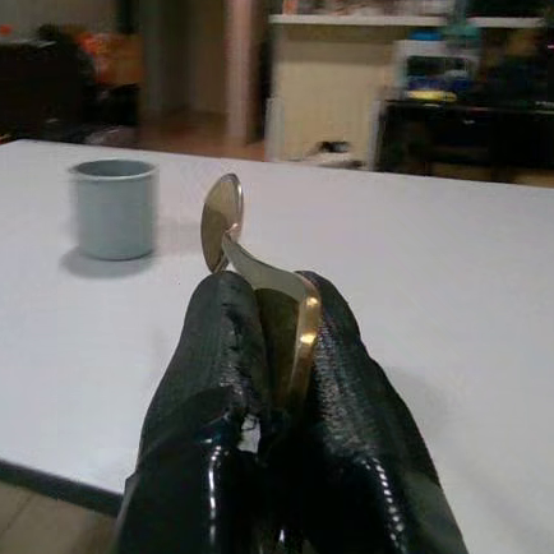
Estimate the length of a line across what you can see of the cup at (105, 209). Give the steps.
Physical size ≈ 7.0 cm
Edges: (73, 209), (156, 209)
Size in pixels = 156 − 73 = 83 px
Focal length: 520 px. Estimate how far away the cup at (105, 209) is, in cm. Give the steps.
Distance from the camera = focal length × physical size ÷ size in pixels = 520 × 7.0 ÷ 83 = 43.9 cm
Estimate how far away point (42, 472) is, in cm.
23.7
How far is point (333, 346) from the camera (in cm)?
6.8
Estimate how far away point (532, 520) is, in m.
0.221
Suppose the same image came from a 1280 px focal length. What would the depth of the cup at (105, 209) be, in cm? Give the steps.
Distance from the camera = focal length × physical size ÷ size in pixels = 1280 × 7.0 ÷ 83 = 108.0 cm
